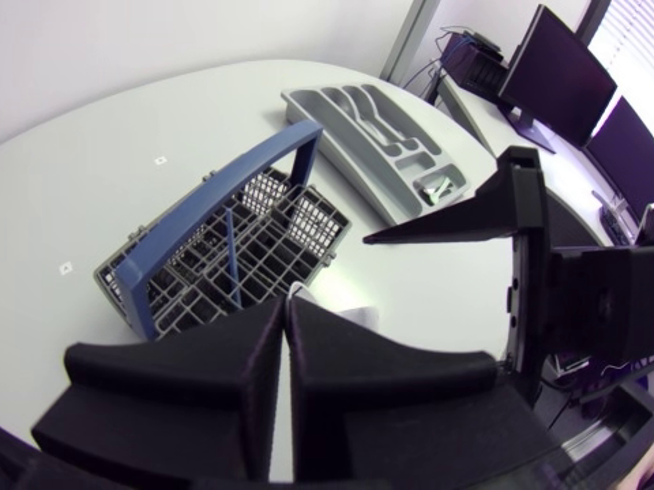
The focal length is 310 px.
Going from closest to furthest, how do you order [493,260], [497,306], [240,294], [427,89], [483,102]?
[240,294] < [497,306] < [493,260] < [483,102] < [427,89]

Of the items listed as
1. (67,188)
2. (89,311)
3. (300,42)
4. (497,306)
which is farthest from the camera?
(300,42)

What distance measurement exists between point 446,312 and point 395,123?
0.463m

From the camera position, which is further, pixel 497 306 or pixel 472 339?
pixel 497 306

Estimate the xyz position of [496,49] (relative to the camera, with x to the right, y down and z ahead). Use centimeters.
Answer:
(77.4, -81.9, 100.0)

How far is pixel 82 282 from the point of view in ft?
0.977

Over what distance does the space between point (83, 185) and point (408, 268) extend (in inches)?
20.91

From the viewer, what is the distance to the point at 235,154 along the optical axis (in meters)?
0.497

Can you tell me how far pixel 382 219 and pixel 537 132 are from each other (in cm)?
129.3

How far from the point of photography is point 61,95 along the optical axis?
400mm

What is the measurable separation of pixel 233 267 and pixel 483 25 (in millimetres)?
2119

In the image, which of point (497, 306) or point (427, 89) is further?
point (427, 89)

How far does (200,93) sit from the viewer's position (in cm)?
56.6

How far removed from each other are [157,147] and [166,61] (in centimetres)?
28.4

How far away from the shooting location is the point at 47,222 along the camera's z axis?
0.311m

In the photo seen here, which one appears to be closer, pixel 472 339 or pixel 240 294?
pixel 240 294

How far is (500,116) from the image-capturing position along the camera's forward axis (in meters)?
1.134

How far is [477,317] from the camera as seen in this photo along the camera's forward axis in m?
0.470

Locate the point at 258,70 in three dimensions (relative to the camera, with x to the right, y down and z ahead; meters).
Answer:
(-0.168, -0.450, 0.689)

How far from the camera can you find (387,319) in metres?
0.417

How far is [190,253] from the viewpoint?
25.4 centimetres

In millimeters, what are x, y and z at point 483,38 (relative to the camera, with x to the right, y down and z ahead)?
(710, -860, 991)

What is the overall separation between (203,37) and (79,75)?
309 millimetres
